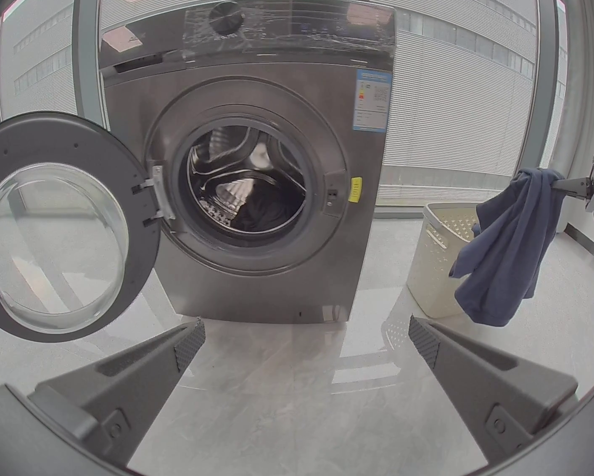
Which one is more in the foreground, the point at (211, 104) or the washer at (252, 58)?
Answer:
washer at (252, 58)
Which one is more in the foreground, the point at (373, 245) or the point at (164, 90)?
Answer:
point at (164, 90)
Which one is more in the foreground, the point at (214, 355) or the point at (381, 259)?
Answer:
point at (214, 355)
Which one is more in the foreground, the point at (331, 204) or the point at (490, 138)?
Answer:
point at (331, 204)
